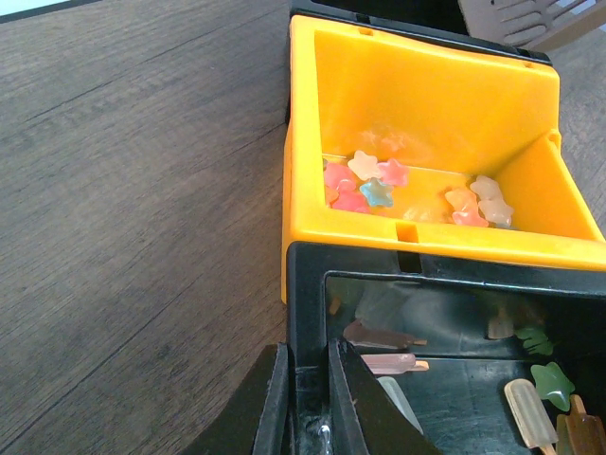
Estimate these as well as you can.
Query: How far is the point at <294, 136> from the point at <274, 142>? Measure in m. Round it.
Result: 0.11 m
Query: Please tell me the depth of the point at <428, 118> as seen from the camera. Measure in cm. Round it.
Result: 21 cm
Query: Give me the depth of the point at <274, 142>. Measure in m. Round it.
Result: 0.23 m
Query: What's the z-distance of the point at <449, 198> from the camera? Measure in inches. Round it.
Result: 9 in
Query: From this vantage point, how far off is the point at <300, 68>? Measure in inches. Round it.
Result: 6 in
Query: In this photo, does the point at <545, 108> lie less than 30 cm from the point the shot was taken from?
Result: yes
